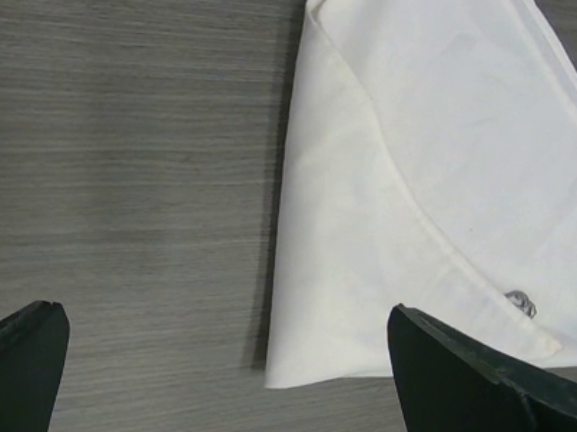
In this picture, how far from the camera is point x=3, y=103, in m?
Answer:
~0.288 meters
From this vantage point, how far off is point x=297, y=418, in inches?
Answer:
~14.4 inches
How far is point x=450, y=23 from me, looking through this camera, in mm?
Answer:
~399 millimeters
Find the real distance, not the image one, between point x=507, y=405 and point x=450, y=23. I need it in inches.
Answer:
~14.1 inches
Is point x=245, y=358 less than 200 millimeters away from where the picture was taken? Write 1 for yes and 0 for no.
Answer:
0
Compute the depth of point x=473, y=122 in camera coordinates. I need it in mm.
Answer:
~412 millimeters
